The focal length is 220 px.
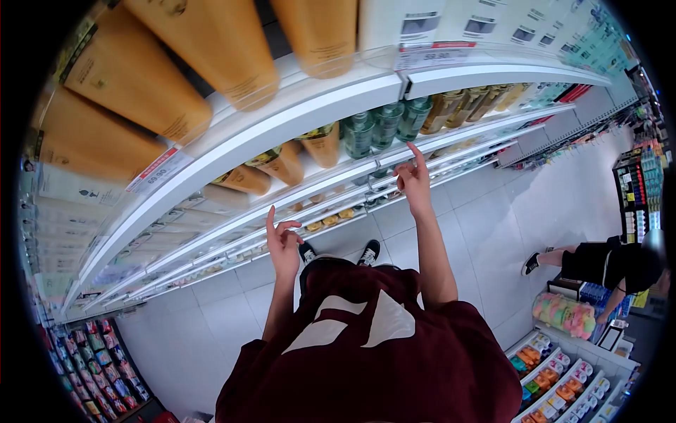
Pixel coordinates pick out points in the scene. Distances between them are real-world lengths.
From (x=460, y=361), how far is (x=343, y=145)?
483mm

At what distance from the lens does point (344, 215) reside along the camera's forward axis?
121.7cm

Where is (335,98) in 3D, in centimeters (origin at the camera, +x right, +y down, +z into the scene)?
(-1.3, -11.7, 19.2)

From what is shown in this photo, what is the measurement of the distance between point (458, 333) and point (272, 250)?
1.235 feet

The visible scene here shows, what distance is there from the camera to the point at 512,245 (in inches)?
55.58

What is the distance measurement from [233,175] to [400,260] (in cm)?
133.2

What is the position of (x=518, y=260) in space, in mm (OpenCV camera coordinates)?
(1470, 382, 1408)

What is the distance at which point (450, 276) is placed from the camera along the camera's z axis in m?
0.417

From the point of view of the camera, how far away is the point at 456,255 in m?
1.484

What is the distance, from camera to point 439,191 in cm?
148.3

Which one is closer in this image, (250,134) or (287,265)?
(250,134)

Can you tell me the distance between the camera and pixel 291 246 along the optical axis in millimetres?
424

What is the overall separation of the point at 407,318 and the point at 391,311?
28 millimetres

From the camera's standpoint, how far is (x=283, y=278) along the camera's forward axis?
0.415 m

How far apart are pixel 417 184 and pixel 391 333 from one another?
29.0 cm

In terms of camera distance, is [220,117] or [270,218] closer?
[220,117]

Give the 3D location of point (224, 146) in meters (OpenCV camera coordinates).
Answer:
(-0.130, -0.074, 0.192)

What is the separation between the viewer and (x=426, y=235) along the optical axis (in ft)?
1.414

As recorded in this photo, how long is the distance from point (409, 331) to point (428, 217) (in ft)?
0.802

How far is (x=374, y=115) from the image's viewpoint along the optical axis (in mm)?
376
